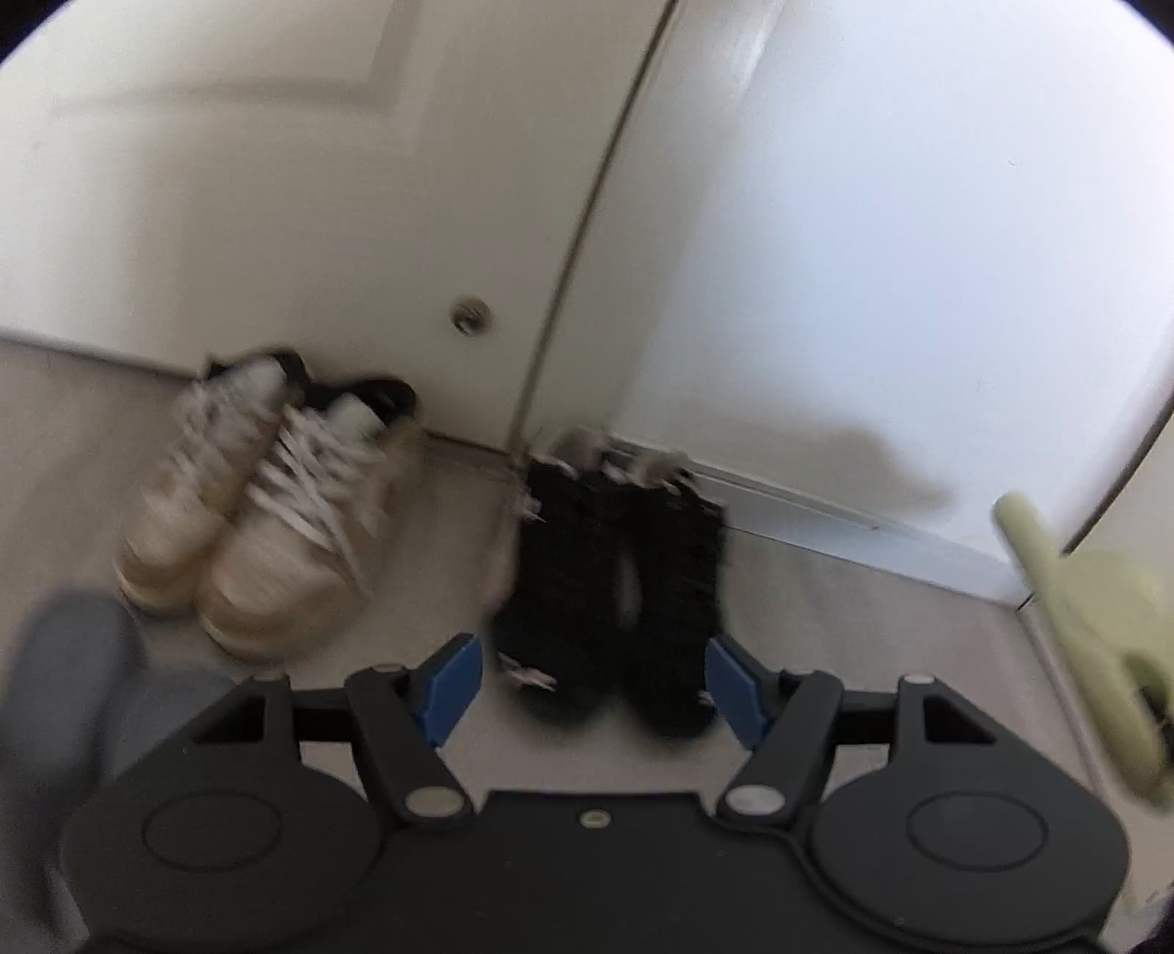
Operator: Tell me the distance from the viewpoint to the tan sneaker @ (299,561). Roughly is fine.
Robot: 30 centimeters
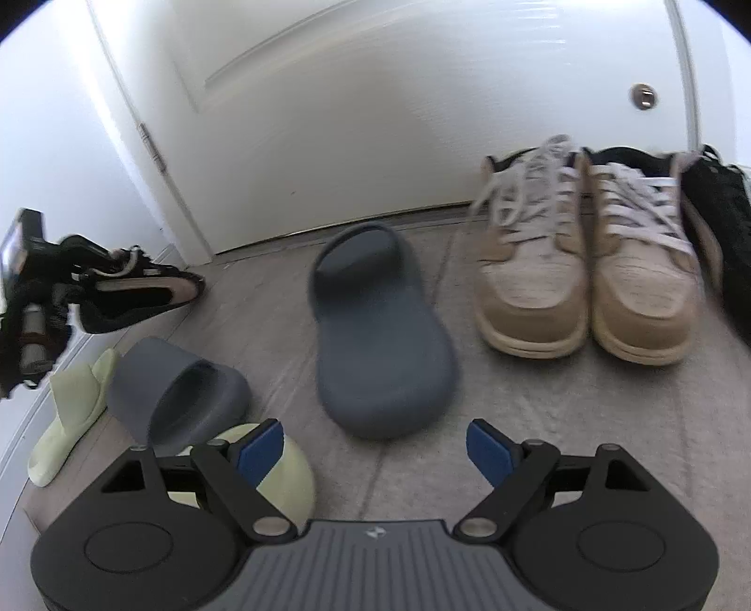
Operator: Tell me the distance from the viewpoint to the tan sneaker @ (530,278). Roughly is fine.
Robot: 22 centimeters
